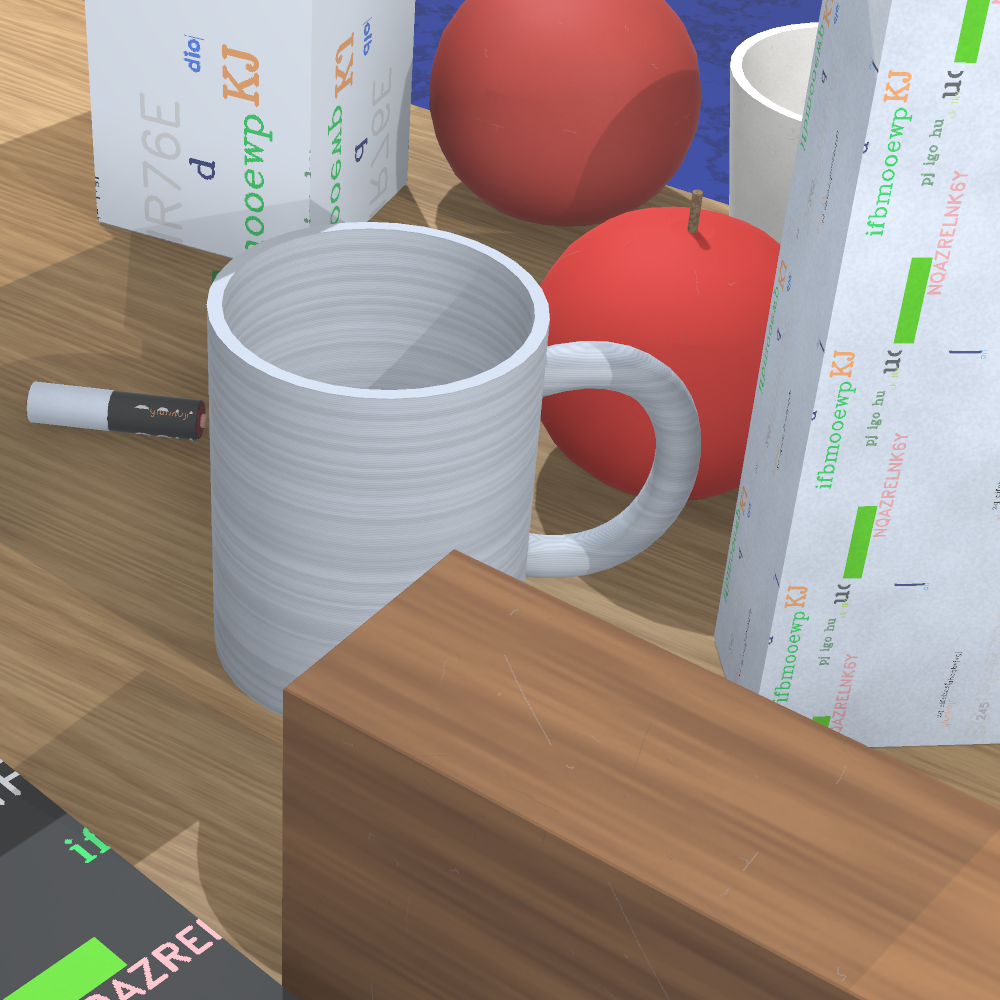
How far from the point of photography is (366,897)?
338mm

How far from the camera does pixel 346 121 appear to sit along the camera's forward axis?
0.57 metres

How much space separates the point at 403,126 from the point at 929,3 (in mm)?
303

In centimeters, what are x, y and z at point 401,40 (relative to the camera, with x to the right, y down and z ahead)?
(-2.9, -13.7, 59.4)

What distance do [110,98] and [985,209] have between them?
300mm

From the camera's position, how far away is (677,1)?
2.48 meters

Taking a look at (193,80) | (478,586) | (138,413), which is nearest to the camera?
(478,586)

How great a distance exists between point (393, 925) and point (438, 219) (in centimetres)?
32.0

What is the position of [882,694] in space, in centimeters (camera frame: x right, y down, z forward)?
(8.1, 4.1, 42.4)

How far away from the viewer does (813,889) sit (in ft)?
0.97

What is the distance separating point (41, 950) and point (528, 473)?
13.6 cm

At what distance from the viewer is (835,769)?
0.32 metres

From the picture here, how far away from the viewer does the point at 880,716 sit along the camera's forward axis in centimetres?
42.8

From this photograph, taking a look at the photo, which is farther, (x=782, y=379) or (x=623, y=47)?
(x=623, y=47)

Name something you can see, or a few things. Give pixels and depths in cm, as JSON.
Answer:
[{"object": "mug", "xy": [395, 461], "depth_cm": 38.5}]

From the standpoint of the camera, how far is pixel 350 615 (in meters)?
0.41

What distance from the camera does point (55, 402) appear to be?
0.51m
